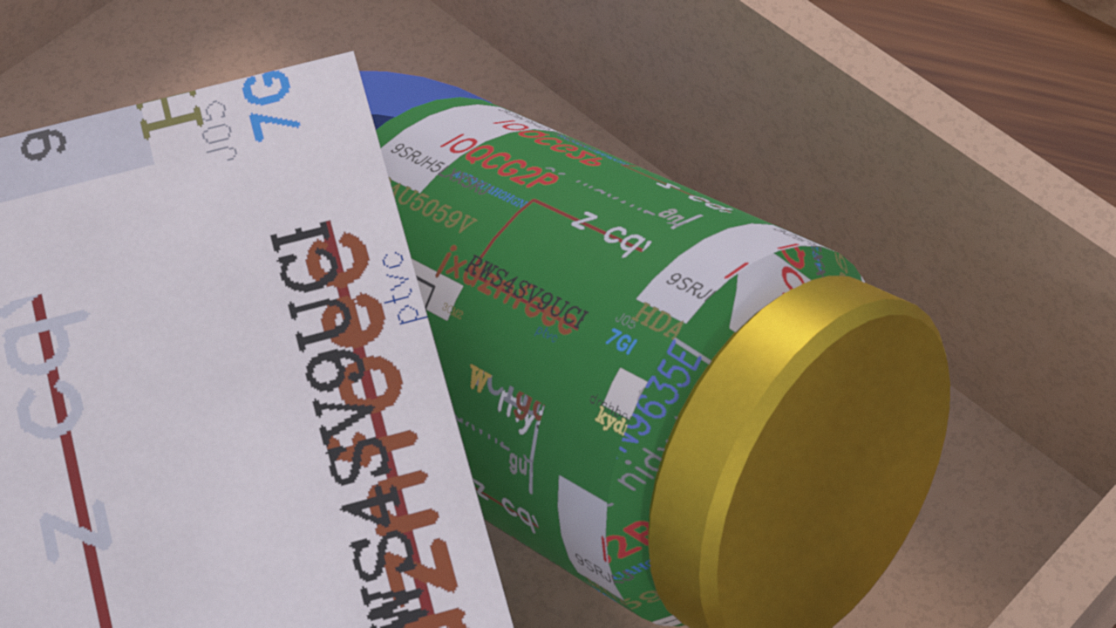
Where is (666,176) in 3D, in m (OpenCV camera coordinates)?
(0.027, -0.034, 0.488)

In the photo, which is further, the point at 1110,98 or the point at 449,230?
the point at 1110,98

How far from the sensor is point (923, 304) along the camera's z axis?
444 mm

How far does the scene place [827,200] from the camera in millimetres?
446

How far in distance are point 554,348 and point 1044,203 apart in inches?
4.79

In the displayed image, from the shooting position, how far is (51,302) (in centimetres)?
33.0

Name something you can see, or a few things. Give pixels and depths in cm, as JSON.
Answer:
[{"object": "jar", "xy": [663, 376], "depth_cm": 31.7}]

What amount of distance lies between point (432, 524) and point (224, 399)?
1.59 inches

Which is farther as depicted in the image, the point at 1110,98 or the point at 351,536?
the point at 1110,98

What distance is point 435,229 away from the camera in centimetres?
35.2

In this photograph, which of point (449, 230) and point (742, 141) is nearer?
point (449, 230)

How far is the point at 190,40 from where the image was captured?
1.662 ft

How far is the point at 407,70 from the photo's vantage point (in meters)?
0.504

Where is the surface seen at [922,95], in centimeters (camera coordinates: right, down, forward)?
(7.6, -4.5, 41.0)

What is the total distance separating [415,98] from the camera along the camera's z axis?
0.467m

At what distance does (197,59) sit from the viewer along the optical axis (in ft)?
1.650

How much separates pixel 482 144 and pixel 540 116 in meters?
0.133

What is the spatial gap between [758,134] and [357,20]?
12.2 centimetres
